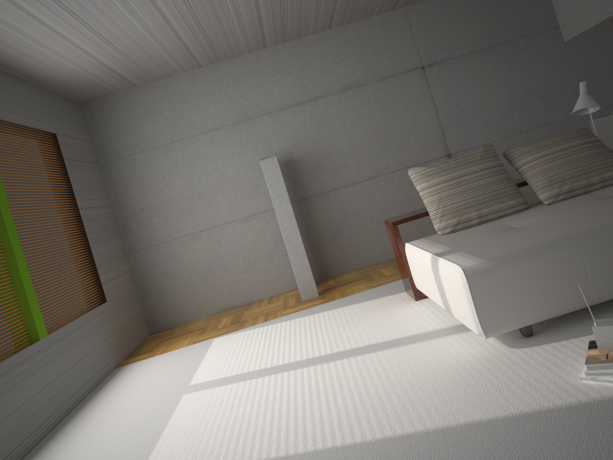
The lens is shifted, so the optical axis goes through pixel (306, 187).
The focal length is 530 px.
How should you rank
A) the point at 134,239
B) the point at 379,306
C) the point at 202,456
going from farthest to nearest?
the point at 134,239 > the point at 379,306 > the point at 202,456

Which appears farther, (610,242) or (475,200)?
(475,200)

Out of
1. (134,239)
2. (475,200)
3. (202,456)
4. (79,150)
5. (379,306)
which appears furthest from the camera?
(134,239)

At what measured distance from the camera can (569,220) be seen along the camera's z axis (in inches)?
133

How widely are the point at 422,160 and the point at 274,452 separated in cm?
499

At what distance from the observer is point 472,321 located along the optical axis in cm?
304

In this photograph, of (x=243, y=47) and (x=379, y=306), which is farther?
(x=243, y=47)

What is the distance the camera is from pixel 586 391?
2312mm

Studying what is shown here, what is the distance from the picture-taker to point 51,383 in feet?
14.0

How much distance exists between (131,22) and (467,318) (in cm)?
385

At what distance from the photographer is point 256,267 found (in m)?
6.95

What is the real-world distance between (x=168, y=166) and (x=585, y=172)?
16.0ft

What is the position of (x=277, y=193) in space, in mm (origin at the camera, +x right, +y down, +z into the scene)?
(-330, 63, 6011)

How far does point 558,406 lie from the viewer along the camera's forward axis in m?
2.26

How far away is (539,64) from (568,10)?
121 centimetres

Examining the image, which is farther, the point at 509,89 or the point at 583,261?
the point at 509,89

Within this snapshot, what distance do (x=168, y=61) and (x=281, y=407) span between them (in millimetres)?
4487

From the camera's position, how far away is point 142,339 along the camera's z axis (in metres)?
6.55

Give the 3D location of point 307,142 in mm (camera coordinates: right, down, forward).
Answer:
(20, -598, 6978)

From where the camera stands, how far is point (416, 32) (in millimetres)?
7030

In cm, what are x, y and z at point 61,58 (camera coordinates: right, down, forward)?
(-241, -127, 521)

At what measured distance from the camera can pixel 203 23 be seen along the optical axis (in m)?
5.44

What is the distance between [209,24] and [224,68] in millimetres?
1467
